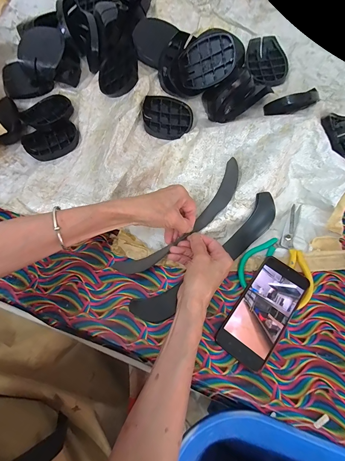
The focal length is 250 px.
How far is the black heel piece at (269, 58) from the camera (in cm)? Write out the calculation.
Opposite edges: (270, 36), (270, 87)
Actual size ≈ 11.5 cm
Size in the image = 87 - 36 = 51 px
Distance from the camera = focal length · actual size / size in the image = 250 · 11.5 / 51 = 56.4 cm
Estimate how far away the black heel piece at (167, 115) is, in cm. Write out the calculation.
Opposite edges: (142, 117), (193, 117)
Actual size ≈ 10.7 cm
Size in the image = 193 - 142 = 51 px
Distance from the camera = focal length · actual size / size in the image = 250 · 10.7 / 51 = 52.5 cm
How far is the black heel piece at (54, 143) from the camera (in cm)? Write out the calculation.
Opposite edges: (26, 152), (79, 131)
Actual size ≈ 12.4 cm
Size in the image = √((79 - 26)² + (152 - 131)²) = 57 px
Distance from the camera = focal length · actual size / size in the image = 250 · 12.4 / 57 = 54.4 cm
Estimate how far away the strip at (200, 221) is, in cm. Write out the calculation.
Opposite edges: (121, 273), (238, 168)
Actual size ≈ 27.7 cm
Size in the image = √((238 - 121)² + (273 - 168)²) = 157 px
Distance from the camera = focal length · actual size / size in the image = 250 · 27.7 / 157 = 44.1 cm
